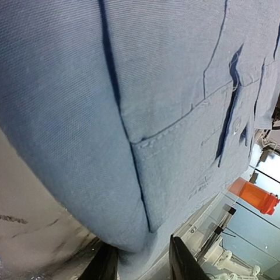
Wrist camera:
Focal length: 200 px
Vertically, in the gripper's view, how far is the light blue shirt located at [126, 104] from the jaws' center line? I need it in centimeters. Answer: 7.5 cm up.
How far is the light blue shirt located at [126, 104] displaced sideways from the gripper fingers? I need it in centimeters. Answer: 0.5 cm to the left.
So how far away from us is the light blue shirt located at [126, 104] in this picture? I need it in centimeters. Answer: 5.3 cm.
